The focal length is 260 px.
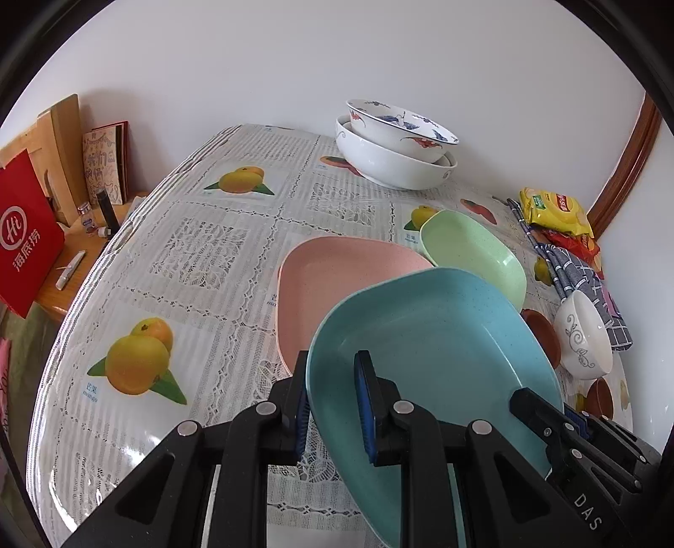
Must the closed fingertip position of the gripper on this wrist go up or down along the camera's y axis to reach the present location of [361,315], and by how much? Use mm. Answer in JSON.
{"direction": "up", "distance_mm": 23}

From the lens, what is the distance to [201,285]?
19.5 cm

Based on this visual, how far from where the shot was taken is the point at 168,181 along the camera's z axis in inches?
10.61

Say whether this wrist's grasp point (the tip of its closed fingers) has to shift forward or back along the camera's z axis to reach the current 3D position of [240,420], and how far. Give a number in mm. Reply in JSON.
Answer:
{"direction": "back", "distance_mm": 61}

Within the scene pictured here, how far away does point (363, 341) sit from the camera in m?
0.135

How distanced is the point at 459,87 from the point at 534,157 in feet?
0.819

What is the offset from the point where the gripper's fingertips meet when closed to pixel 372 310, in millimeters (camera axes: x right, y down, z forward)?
(21, -26, 6)

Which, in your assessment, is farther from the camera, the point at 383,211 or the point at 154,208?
the point at 383,211

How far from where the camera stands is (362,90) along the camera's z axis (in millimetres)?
369

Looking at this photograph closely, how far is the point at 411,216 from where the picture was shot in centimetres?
31.0

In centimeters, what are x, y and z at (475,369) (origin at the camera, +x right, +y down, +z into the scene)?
(8.9, 4.7, 13.9)

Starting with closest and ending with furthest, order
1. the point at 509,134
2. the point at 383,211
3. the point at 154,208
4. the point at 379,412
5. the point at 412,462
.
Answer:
the point at 412,462
the point at 379,412
the point at 154,208
the point at 383,211
the point at 509,134

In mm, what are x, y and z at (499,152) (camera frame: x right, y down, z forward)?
(366, -310, 419)

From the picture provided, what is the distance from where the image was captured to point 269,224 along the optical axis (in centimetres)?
25.2

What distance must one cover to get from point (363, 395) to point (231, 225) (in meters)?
0.216

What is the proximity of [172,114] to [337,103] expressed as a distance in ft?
1.184

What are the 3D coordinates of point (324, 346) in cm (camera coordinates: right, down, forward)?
(-0.4, 2.4, 11.5)

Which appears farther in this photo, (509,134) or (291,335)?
(509,134)

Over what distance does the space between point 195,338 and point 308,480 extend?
4.90 inches

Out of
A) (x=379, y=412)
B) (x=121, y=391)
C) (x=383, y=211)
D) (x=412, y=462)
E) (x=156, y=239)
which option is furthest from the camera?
(x=383, y=211)

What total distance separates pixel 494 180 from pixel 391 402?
601mm

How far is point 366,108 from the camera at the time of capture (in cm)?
35.7

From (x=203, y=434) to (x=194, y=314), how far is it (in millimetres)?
132

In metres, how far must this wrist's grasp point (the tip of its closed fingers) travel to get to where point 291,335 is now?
0.050

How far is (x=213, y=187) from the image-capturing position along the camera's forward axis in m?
0.273

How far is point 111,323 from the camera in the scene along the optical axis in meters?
0.152

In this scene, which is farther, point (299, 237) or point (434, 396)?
point (299, 237)
